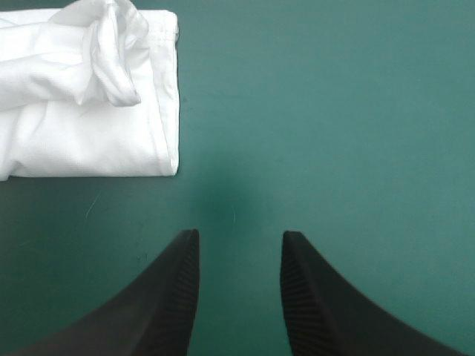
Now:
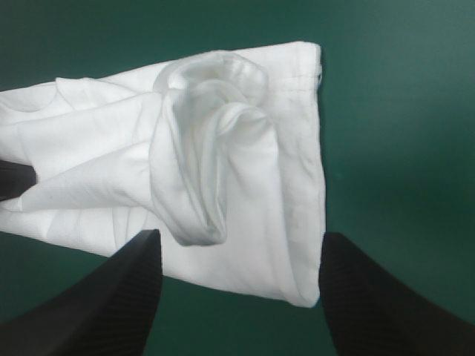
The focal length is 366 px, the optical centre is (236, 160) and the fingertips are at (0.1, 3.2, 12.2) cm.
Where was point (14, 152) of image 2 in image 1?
out of view
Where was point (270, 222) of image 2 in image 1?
[151, 114]
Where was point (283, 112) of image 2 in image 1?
[153, 54]
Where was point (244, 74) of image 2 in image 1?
[135, 18]
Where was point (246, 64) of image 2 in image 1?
[137, 12]
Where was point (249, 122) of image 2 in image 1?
[139, 48]
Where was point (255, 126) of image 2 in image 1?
[141, 54]
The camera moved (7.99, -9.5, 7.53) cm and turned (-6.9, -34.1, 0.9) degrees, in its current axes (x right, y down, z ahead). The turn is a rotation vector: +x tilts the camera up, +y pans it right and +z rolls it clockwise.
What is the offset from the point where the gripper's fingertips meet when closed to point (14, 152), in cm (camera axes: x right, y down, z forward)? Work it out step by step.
Match in image 1: out of view, so can't triangulate
Depth ~ 29.6 cm
Right of the camera ~ -17.8 cm
Down from the camera ~ -0.7 cm
Offset = (right, down, depth) - fingertips = (-17.8, -0.7, 29.6) - (0.1, 3.2, 12.2) = (-17.9, -3.9, 17.4) cm
Would closing now pinch that exact spot? no
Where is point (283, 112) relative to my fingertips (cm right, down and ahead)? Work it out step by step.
Match in image 1: (153, 54)
Lens distortion: small
Corrected for the turn = (153, 54) rotated by (6.9, 34.1, -0.9) degrees = (378, -4)
Parallax in y = -4 - 112 = -116 px
Pixels from centre = -4 - 160 = -164 px
Depth = (focal length * move down - pixels from centre * move ahead) / parallax = (366 * (-9.5) - (-164) * 7.53) / (-116) = (-3477 - (-1234.92)) / (-116) = -2242.08 / (-116) = 19.3 cm
Right of the camera = (x - centre x) * depth / focal length = (283 - 236) * 19.3 / 366 = 2.5 cm
Down from the camera = (y - centre y) * depth / focal length = (112 - 160) * 19.3 / 366 = -2.5 cm
Offset = (right, down, depth) - fingertips = (2.5, -2.5, 19.3) - (0.1, 3.2, 12.2) = (2.4, -5.7, 7.1) cm
Would closing now pinch that exact spot? no
